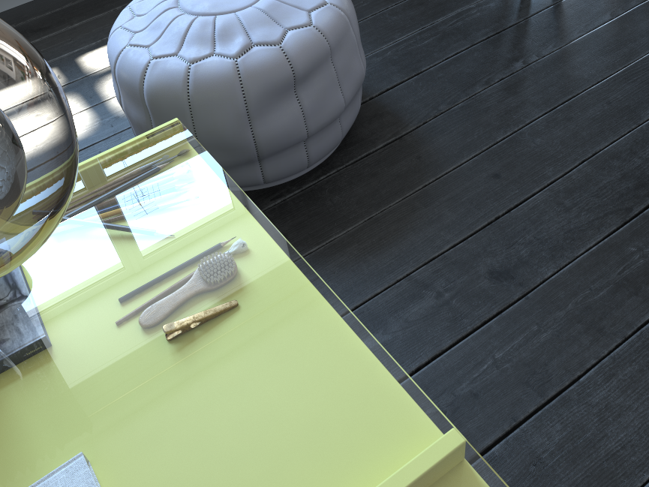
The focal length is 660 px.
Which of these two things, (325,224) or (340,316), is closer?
(325,224)

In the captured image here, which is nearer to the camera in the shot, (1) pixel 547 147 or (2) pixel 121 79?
(2) pixel 121 79

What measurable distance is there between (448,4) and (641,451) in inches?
56.4

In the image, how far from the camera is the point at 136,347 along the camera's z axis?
10690 millimetres

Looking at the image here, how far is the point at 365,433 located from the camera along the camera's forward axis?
33.7 feet

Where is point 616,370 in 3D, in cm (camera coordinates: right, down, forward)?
(50, 21, 117)

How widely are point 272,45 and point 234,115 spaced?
0.17 metres

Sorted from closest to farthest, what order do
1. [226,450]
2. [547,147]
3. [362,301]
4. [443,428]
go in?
[362,301]
[547,147]
[443,428]
[226,450]

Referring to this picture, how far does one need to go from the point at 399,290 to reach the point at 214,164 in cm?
937

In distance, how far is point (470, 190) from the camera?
1.48m

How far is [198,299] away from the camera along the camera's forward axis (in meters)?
10.7

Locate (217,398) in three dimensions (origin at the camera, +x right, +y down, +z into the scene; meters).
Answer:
(-1.67, 2.41, 10.63)

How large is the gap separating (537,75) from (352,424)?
9159 mm

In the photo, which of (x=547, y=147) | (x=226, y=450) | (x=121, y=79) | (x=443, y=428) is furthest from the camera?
(x=226, y=450)

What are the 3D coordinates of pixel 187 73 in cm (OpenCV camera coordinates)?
(-28, -34, 131)

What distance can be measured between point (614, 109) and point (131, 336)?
10.0 meters

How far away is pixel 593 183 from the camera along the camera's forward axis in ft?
4.77

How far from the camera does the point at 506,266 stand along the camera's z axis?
1.34 metres

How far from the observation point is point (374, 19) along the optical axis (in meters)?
2.02

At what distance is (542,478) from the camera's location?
1065 mm

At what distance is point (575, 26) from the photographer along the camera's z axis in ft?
6.13

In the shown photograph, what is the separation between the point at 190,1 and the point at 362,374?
30.7 ft

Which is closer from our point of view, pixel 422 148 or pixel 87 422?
pixel 422 148
